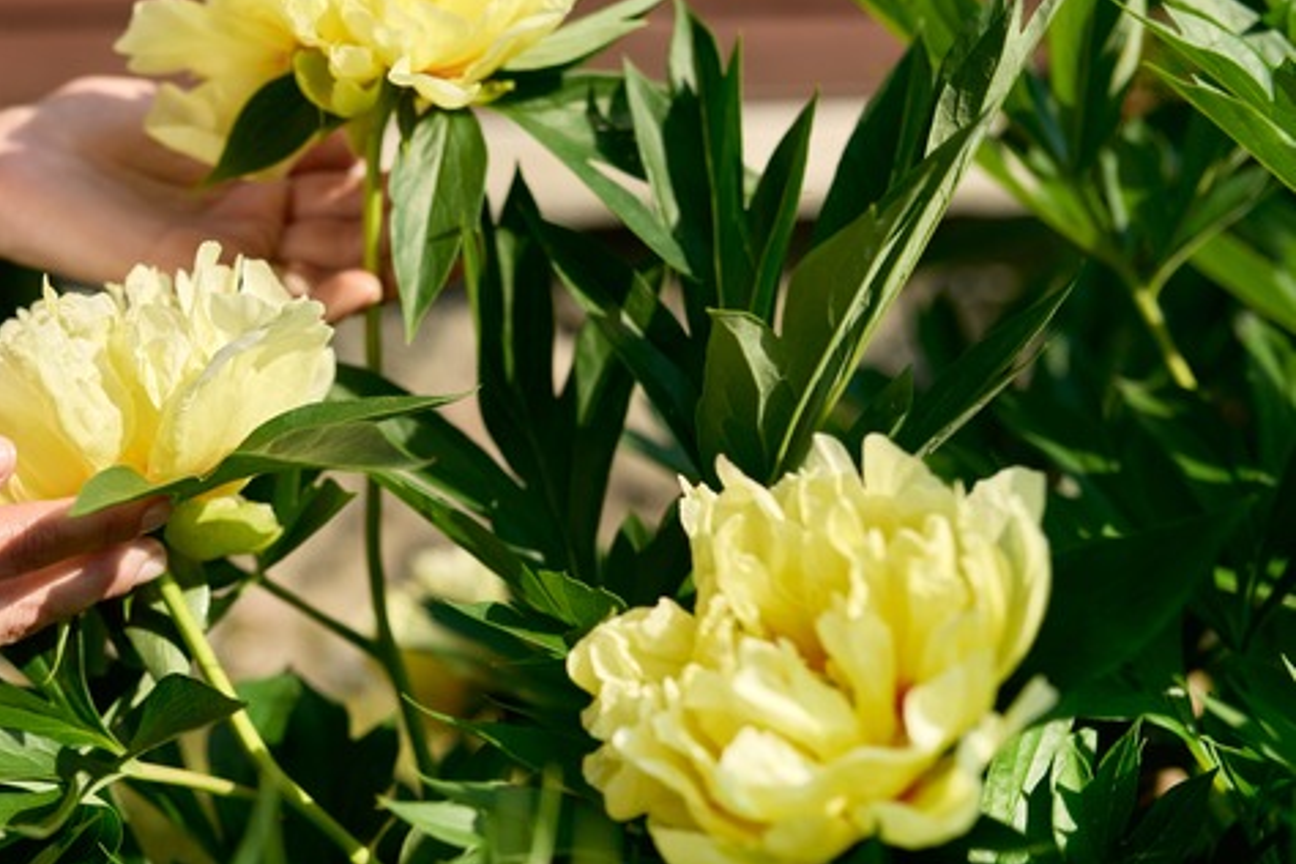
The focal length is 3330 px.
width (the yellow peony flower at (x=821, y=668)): 14.2 cm
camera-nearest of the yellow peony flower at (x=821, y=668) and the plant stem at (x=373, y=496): The yellow peony flower
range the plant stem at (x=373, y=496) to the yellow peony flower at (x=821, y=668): 24.7 cm
